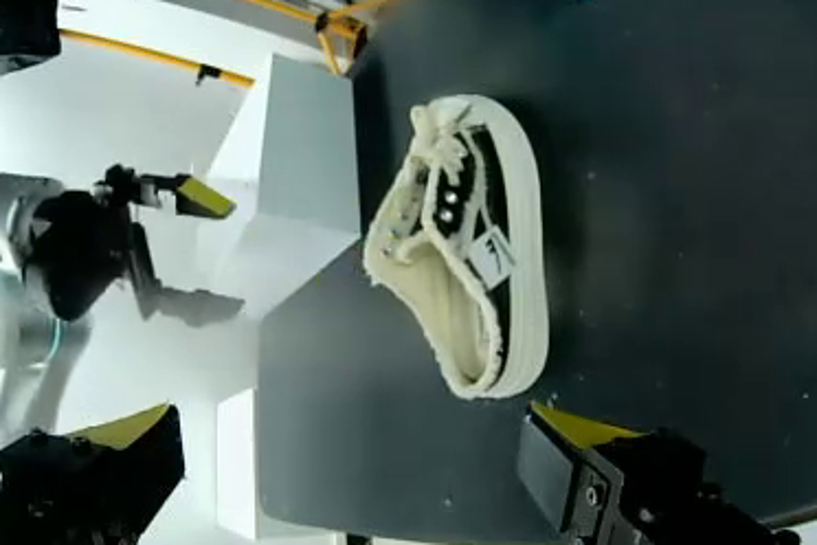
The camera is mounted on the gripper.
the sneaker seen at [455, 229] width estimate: 13.7cm
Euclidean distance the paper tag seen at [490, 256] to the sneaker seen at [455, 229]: 3.0cm
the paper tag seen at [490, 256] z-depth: 31.0cm
